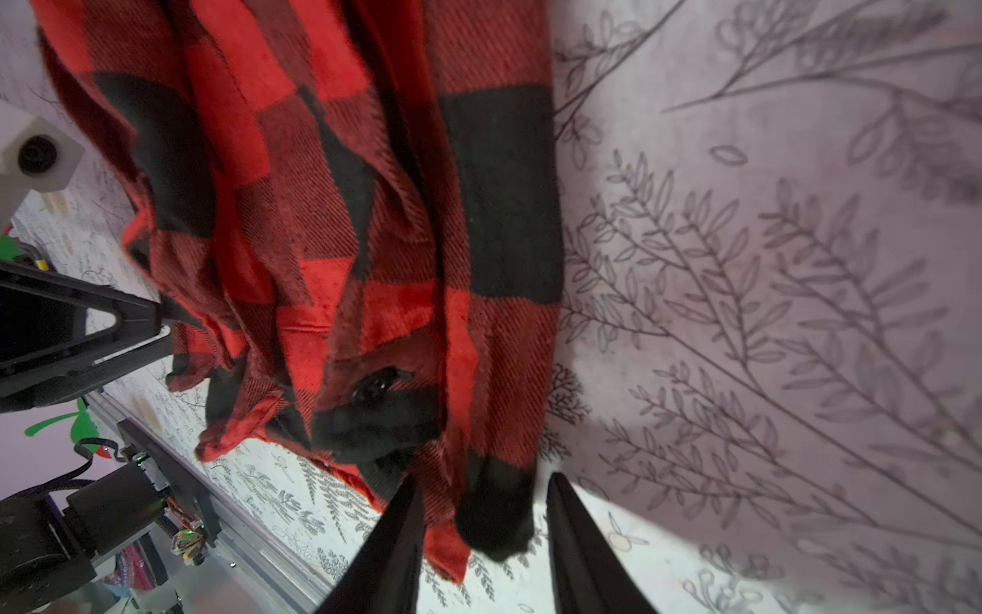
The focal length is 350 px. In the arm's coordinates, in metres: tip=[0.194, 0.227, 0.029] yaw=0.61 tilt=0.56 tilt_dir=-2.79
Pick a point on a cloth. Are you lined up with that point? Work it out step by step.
Cloth: at (325, 141)
Where the gripper would land: (488, 487)
Gap right in the image ~ -0.039 m
Gap up in the image ~ 0.086 m
Image right, in the arm's axes = (cos(yaw), sin(yaw)) = (cos(0.61), sin(0.61)) = (0.820, 0.573)
Image up, in the arm's axes = (-sin(yaw), cos(yaw)) = (-0.573, 0.820)
Move = gap right * image right + gap up * image up = -0.039 * (0.820, 0.573) + 0.086 * (-0.573, 0.820) = (-0.081, 0.048) m
Target = tip + move = (0.194, 0.227) + (-0.081, 0.048) = (0.113, 0.275) m
Length of the move = sqrt((-0.081)**2 + 0.048**2) = 0.094 m
Lined up (within 0.02 m)? 0.094 >= 0.02, so no
